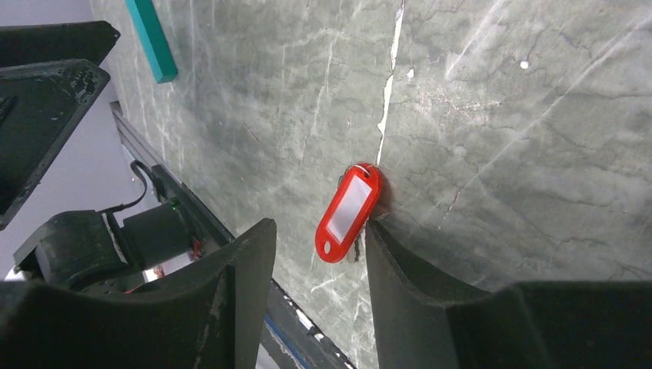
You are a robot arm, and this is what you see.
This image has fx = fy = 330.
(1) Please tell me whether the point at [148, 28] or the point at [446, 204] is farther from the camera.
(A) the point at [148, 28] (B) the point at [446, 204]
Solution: (A) the point at [148, 28]
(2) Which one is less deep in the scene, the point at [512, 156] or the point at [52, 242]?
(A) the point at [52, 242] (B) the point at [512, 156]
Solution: (B) the point at [512, 156]
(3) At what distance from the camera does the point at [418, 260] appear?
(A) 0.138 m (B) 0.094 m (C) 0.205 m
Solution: (B) 0.094 m
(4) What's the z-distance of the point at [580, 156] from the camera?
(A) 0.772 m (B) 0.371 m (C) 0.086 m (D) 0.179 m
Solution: (C) 0.086 m
